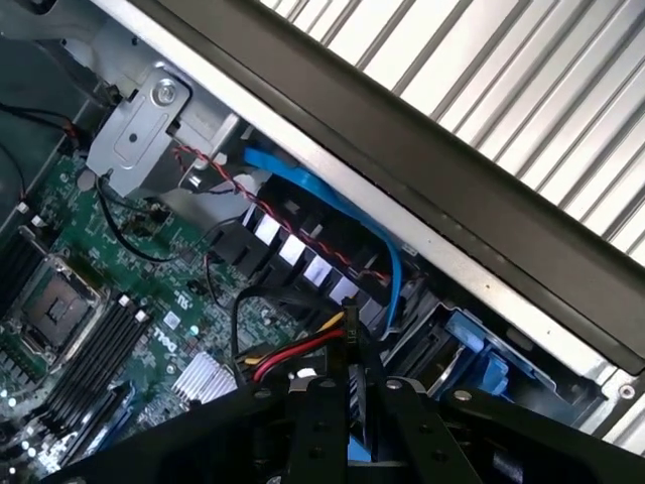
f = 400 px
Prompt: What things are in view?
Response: There is a circuit board, a square socket, black slots, cables, a silver heatsink, a metal case and a black gripper.

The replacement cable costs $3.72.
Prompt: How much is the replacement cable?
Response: The replacement cable costs $3.72.

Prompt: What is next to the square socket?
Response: A row of black memory slots.

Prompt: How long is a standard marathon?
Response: A standard marathon is about 42.2 kilometres long.

Prompt: Tell me the distance from the viewpoint to the spot at pixel <158, 138>. In cm, please. Return JSON.
Response: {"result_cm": 26.5}

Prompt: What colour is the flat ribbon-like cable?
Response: The flat cable is blue.

Prompt: How far does the spot near <494, 375> lie from the point of view of this shot in cm? Return JSON.
Response: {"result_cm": 18.4}

